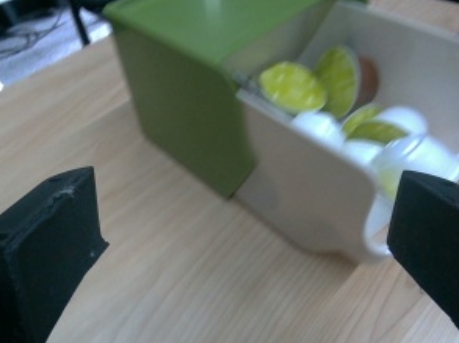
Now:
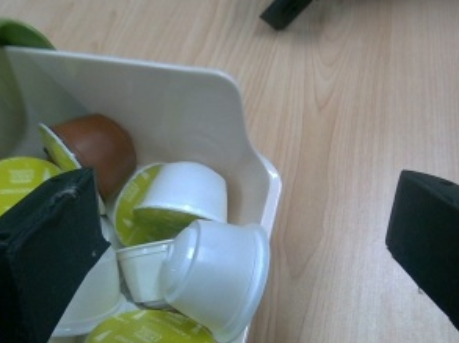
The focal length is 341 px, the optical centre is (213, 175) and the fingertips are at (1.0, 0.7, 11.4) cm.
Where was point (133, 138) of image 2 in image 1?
[381, 81]
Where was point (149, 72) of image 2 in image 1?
[428, 40]
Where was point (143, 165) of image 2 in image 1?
[376, 101]
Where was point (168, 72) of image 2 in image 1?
[442, 40]
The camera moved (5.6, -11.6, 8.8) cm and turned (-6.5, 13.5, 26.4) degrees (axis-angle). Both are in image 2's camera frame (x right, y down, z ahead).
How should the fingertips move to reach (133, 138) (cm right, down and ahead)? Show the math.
Match in image 1: (381, 81)
Lens distortion: small
Corrected for the turn = (381, 81) rotated by (6.5, -13.5, -26.4) degrees = (233, 0)
Disparity in y = 0 - 138 = -138 px
Pixels from centre = 0 - 175 = -175 px
Depth = (focal length * move down - pixels from centre * move ahead) / disparity = (341 * (-11.6) - (-175) * 8.8) / (-138) = (-3955.6 - (-1540)) / (-138) = -2415.6 / (-138) = 17.5 cm
Right of the camera = (x - centre x) * depth / focal length = (133 - 213) * 17.5 / 341 = -4.1 cm
Down from the camera = (y - centre y) * depth / focal length = (138 - 175) * 17.5 / 341 = -1.9 cm
Offset = (right, down, depth) - fingertips = (-4.1, -1.9, 17.5) - (1.0, 0.7, 11.4) = (-5.1, -2.6, 6.1) cm
Between the fingers? no
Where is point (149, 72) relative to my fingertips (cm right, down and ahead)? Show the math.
Match in image 1: (428, 40)
Lens distortion: small
Corrected for the turn = (428, 40) rotated by (6.5, -13.5, -26.4) degrees = (256, -55)
Disparity in y = -55 - 72 = -127 px
Pixels from centre = -55 - 175 = -230 px
Depth = (focal length * move down - pixels from centre * move ahead) / disparity = (341 * (-11.6) - (-230) * 8.8) / (-127) = (-3955.6 - (-2024)) / (-127) = -1931.6 / (-127) = 15.2 cm
Right of the camera = (x - centre x) * depth / focal length = (149 - 213) * 15.2 / 341 = -2.9 cm
Down from the camera = (y - centre y) * depth / focal length = (72 - 175) * 15.2 / 341 = -4.6 cm
Offset = (right, down, depth) - fingertips = (-2.9, -4.6, 15.2) - (1.0, 0.7, 11.4) = (-3.9, -5.3, 3.8) cm
Between the fingers? no
